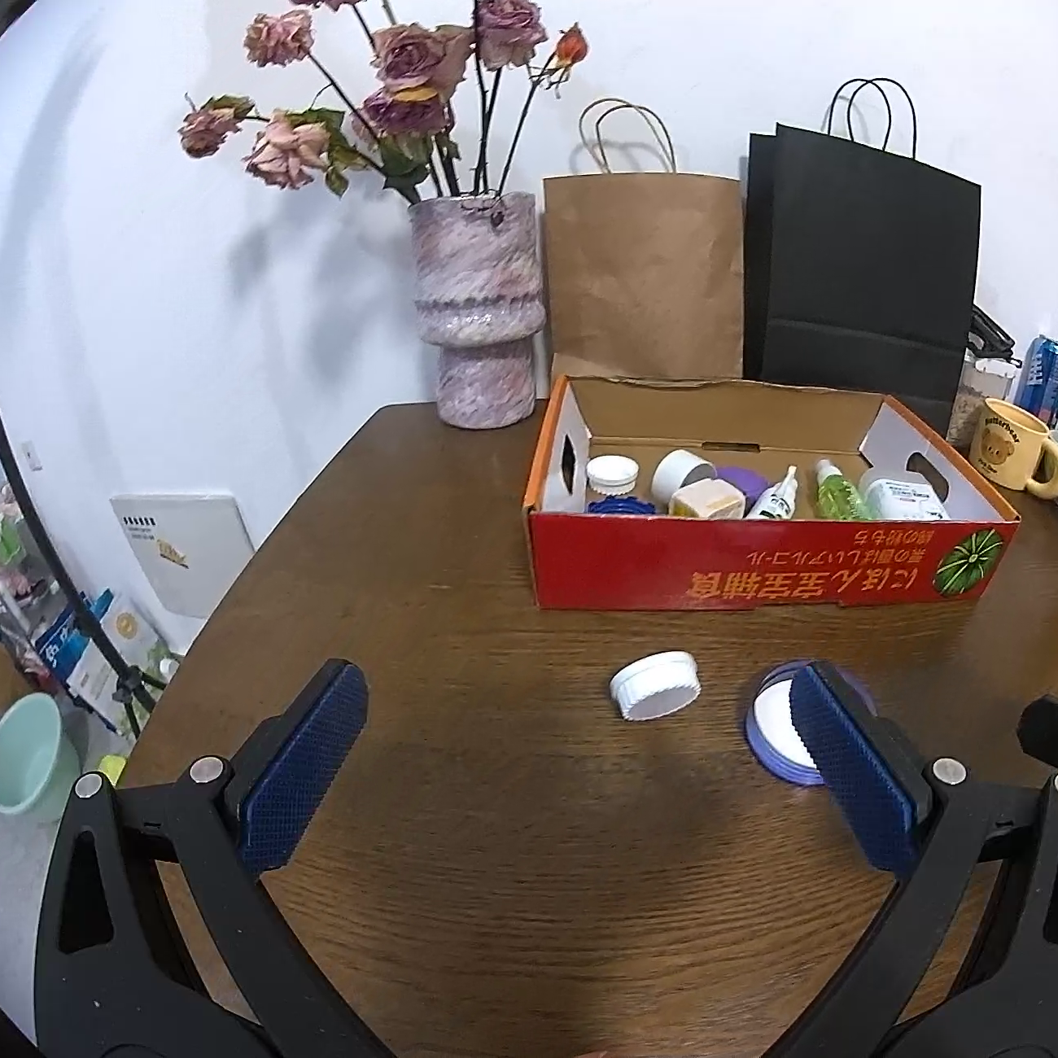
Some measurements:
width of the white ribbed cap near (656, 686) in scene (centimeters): 4.0
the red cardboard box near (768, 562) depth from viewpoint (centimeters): 26.1
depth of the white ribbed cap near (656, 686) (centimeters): 20.5
